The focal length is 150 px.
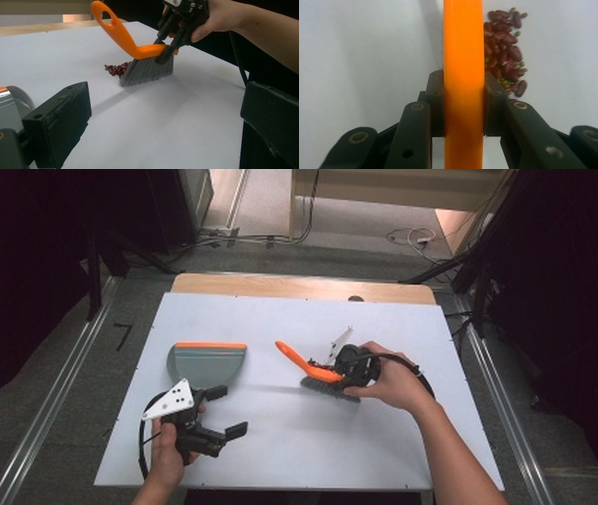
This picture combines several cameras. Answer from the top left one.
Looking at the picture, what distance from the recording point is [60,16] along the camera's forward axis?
152.5 centimetres

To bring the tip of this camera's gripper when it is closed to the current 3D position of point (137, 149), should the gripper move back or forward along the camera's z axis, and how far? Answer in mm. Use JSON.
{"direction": "forward", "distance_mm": 85}

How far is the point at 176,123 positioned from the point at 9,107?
0.234 m

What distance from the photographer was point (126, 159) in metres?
0.182

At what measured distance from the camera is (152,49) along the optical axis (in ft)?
0.910

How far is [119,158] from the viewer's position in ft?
0.592

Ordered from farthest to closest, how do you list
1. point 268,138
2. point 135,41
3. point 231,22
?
point 135,41, point 231,22, point 268,138

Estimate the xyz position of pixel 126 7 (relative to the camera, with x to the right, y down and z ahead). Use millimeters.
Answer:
(-198, -646, 1274)

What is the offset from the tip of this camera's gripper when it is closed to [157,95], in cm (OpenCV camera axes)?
(0.6, 1.9, 18.6)

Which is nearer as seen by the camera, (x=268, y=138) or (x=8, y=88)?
(x=268, y=138)

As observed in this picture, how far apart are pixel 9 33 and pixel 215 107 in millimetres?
500

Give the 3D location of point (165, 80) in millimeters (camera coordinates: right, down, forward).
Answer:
(36, -9, 349)

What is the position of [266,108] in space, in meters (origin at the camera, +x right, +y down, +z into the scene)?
(0.057, 0.012, 0.074)

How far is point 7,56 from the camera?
0.277 metres

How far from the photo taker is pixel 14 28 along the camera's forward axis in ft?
1.279

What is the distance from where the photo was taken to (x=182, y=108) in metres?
0.285

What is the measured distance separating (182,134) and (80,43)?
0.329m

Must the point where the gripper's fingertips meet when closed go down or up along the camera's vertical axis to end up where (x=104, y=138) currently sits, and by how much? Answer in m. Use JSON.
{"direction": "down", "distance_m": 0.068}

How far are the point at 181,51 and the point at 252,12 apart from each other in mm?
253

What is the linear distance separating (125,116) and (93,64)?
0.498ft

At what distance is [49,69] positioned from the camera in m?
0.278

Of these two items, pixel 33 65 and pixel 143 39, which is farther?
pixel 143 39

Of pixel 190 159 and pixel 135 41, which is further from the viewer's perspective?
pixel 135 41

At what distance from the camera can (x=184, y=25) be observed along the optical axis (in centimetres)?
26.4

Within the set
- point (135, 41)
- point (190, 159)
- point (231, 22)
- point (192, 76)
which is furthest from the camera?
point (135, 41)

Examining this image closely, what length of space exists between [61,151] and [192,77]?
0.363m

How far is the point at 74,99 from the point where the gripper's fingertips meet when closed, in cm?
6.0
